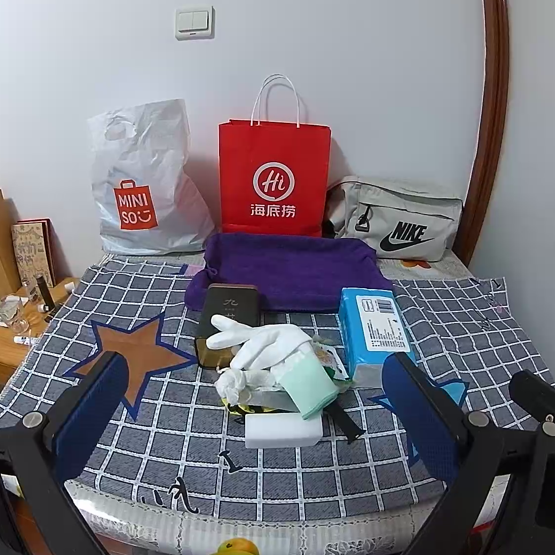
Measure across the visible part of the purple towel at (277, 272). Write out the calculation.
True size ≈ 34.8 cm
Opposite edges: (201, 271), (382, 275)
Size in the image = √((382 − 201)² + (275 − 271)²) = 181 px
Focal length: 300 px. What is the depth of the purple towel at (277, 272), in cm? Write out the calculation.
Depth = focal length × true size ÷ size in the image = 300 × 34.8 ÷ 181 = 57.7 cm
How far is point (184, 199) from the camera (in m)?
0.578
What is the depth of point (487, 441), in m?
0.051
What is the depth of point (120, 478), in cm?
24.4
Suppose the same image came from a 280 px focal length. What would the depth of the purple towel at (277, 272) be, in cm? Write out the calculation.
Depth = focal length × true size ÷ size in the image = 280 × 34.8 ÷ 181 = 53.8 cm
